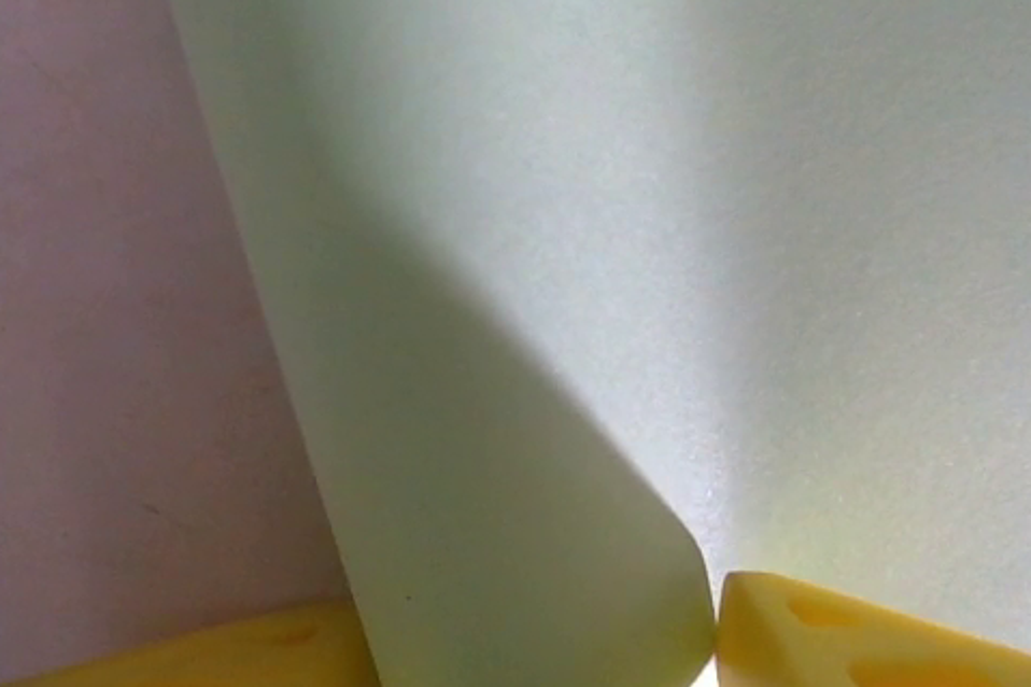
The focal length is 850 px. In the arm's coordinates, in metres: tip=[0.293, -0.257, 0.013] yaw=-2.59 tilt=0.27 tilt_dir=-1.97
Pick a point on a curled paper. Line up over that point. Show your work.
Curled paper: pixel (739, 175)
Where the gripper would land: (538, 617)
Offset right in the picture ≈ 0.018 m
Offset up in the picture ≈ 0.049 m
Picture right, in the arm's axes = (cos(yaw), sin(yaw)) = (cos(-2.59), sin(-2.59)) = (-0.852, -0.524)
Picture up, in the arm's axes = (-sin(yaw), cos(yaw)) = (0.524, -0.852)
Move = offset right · picture right + offset up · picture up = 0.018 · (-0.852, -0.524) + 0.049 · (0.524, -0.852) = (0.010, -0.051) m
New position = tip + move = (0.293, -0.257) + (0.010, -0.051) = (0.303, -0.308) m
Distance to move = √(0.010² + (-0.051)²) = 0.052 m
Lined up already (within 0.02 m)? 0.052 ≥ 0.02, so no
